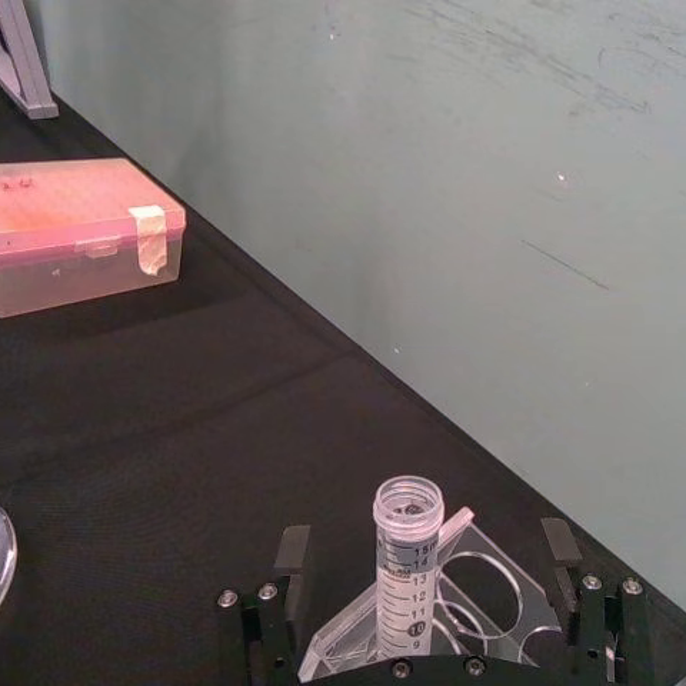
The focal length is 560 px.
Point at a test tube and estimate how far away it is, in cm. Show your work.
Location: (408, 558)
Opposite edges: (376, 567), (438, 567)
Span in pixels = 438 - 376 = 62 px
Physical span ~ 1.7 cm
Depth = focal length * physical span / span in pixels = 560 * 1.7 / 62 = 15.4 cm
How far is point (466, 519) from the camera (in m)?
0.207
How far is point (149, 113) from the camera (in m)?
1.157
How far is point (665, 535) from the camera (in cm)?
69.6
